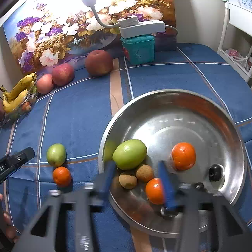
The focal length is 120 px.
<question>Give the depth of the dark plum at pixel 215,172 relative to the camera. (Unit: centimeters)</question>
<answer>I'd estimate 12.6 cm.</answer>
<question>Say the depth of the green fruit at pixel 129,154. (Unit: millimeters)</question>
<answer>Close to 153 mm.</answer>
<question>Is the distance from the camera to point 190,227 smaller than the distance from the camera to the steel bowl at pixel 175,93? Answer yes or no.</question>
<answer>yes</answer>
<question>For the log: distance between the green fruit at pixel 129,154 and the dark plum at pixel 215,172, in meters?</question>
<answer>Around 0.130 m, point to point.</answer>
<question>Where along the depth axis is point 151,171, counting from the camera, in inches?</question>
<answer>Looks like 5.9 in.</answer>
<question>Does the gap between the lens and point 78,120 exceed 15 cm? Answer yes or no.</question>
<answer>yes</answer>
